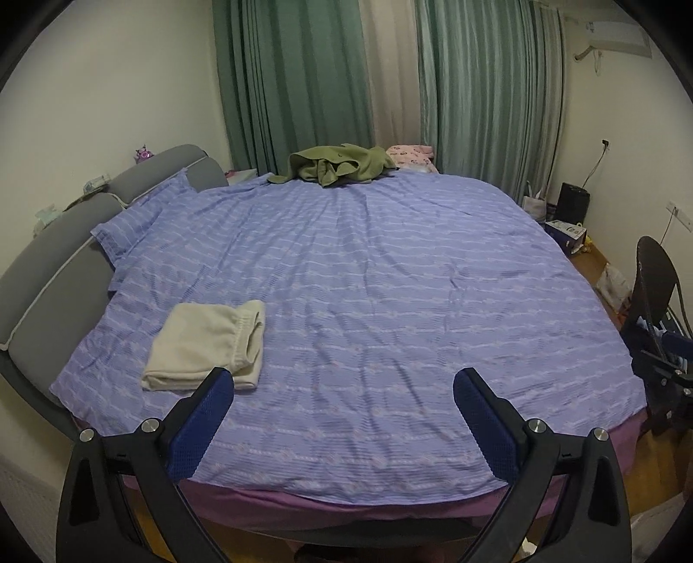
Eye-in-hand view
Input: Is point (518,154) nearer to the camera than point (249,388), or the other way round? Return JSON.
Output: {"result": "point (249,388)"}
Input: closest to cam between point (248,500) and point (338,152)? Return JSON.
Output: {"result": "point (248,500)"}
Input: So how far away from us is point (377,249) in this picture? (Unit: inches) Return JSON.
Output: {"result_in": 33.6}
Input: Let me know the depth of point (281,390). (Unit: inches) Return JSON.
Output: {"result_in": 20.4}
